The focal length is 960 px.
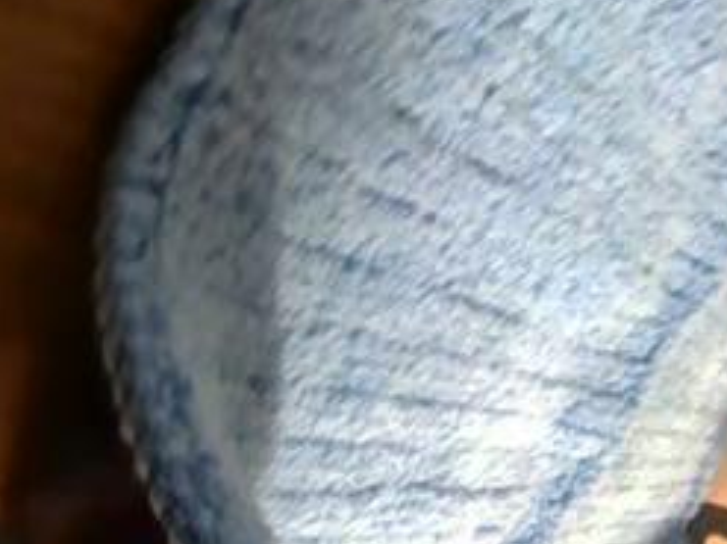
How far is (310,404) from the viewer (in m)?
0.11

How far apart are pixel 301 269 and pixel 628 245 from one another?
0.08 meters

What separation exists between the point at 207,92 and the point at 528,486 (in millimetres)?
126

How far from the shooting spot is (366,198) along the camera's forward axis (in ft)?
0.32

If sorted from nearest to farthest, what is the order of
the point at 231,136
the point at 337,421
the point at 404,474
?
the point at 231,136 → the point at 337,421 → the point at 404,474

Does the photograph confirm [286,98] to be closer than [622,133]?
Yes

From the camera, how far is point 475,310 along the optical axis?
13.1 cm

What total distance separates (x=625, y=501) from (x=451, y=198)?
154 millimetres

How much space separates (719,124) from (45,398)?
124mm

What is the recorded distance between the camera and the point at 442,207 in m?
0.11

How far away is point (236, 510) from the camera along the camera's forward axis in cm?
9.3

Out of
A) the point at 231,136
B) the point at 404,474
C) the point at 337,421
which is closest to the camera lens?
the point at 231,136

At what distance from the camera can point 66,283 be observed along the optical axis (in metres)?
0.07

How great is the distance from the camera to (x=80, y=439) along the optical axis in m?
0.09

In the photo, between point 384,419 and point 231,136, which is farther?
point 384,419

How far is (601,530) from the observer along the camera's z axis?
0.787 feet

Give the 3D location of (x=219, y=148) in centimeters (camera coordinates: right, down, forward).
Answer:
(-1.2, -1.0, 7.8)

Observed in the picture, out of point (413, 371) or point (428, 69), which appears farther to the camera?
point (413, 371)

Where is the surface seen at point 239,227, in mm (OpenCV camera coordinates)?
(-11, -4, 85)

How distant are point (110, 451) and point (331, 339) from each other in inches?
1.11

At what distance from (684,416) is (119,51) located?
214 millimetres

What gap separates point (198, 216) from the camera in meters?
0.08

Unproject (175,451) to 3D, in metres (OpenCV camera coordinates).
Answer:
(-0.017, 0.016, 0.084)
